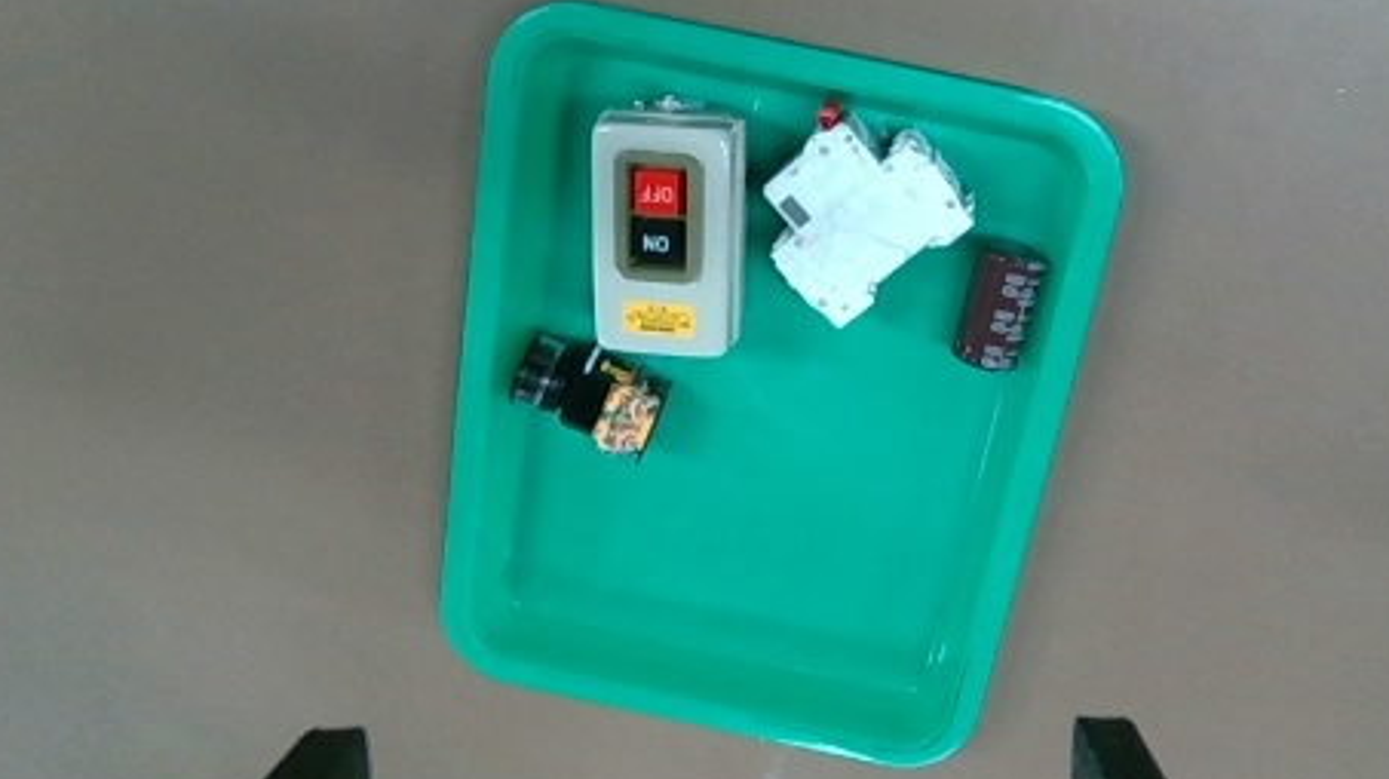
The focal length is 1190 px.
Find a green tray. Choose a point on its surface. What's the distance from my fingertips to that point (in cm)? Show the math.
Where the fingertips would meet: pixel (729, 745), depth ≈ 16.4 cm
Green tray: pixel (798, 575), depth ≈ 58.0 cm
Forward = object depth − fingertip depth = 58.0 − 16.4 = 41.6 cm
Right of the fingertips ≈ 0.8 cm
Down from the fingertips ≈ 7.4 cm
Total distance = √(forward² + right² + down²) = √(41.6² + 0.8² + 7.4²) = 42.3 cm
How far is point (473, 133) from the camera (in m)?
0.525
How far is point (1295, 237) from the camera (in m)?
0.501
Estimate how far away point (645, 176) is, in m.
0.469
